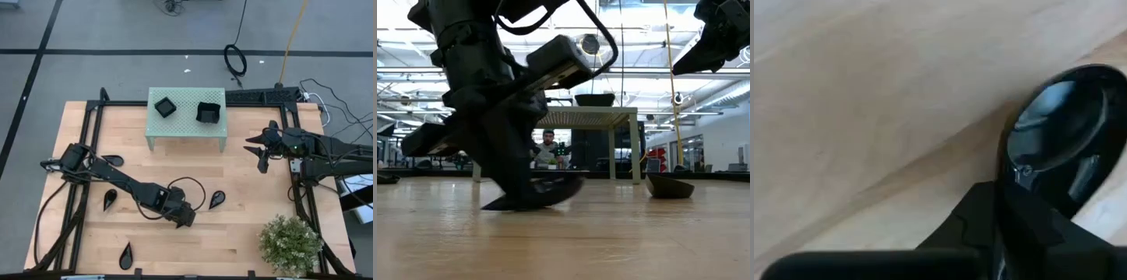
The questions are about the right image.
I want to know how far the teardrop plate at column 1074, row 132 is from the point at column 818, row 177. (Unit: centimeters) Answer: Around 9.3 cm, point to point.
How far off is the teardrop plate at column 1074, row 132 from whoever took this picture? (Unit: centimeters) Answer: I'd say 11.0 cm.
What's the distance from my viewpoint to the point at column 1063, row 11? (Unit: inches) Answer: Approximately 3.9 in.
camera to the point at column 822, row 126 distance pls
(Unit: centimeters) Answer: About 8.8 cm from the camera.
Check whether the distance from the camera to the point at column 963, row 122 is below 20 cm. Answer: Yes
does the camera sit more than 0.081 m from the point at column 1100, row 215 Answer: Yes
